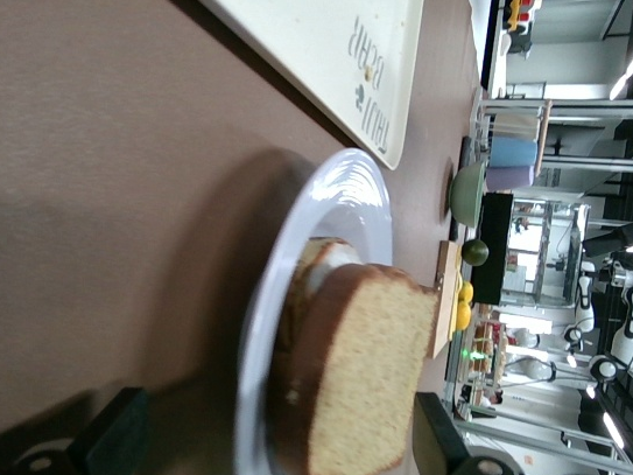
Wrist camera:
Depth check: which is nearer the camera, the spot at column 181, row 392 or the spot at column 507, row 166?
The spot at column 181, row 392.
Depth check: which is nearer the camera, the spot at column 258, row 219 or the spot at column 146, row 149?
The spot at column 146, row 149.
Depth check: which is nearer the camera, the spot at column 444, row 445 or the spot at column 385, row 369?
The spot at column 444, row 445.
From where this photo was taken, how far away is the spot at column 317, row 286 (meters)?
Roughly 0.221 meters.
So how far is the spot at column 444, row 445 from the spot at column 507, row 166 (meters)?
Roughly 1.144 meters.
How far apart are the spot at column 385, row 369 and the spot at column 258, row 219 in real space, point to point (meters)?
Roughly 0.096 meters.
